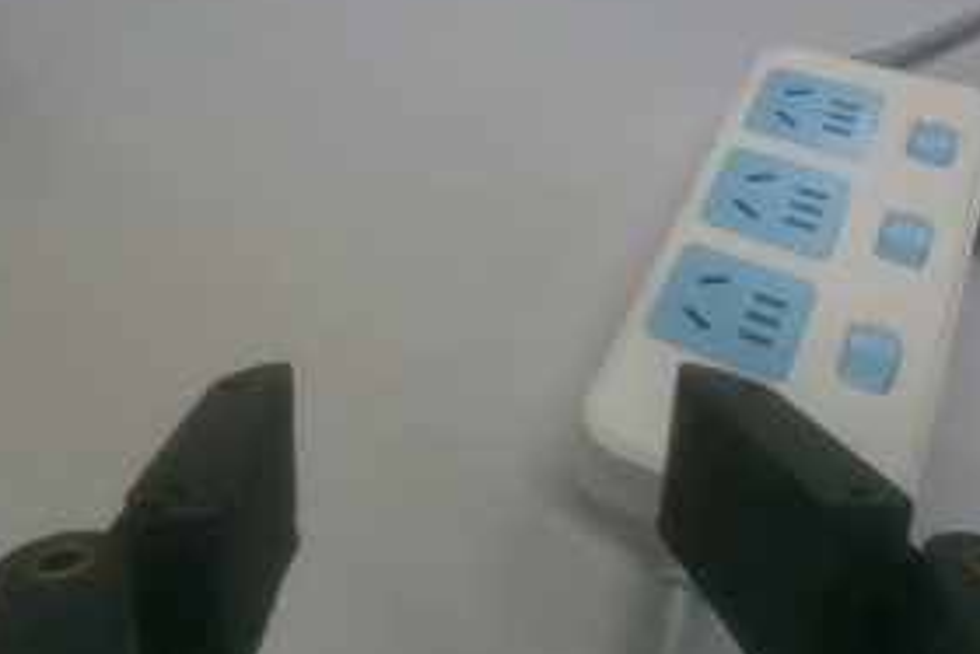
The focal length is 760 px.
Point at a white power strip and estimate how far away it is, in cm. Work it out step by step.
Location: (799, 292)
Endpoints: (653, 268), (949, 336)
Size in pixels = √((949 - 653)² + (336 - 268)²) = 304 px
Real size ≈ 7.0 cm
Depth = focal length × real size / size in pixels = 760 × 7.0 / 304 = 17.5 cm
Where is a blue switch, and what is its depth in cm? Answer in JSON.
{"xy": [873, 347], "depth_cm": 17.8}
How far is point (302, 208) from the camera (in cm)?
25.7
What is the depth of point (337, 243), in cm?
24.7
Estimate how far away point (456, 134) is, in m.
0.273
